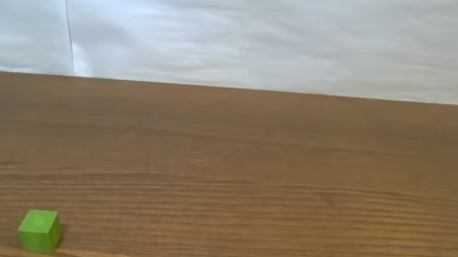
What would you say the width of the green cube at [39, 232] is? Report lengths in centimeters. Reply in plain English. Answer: 3.7 cm
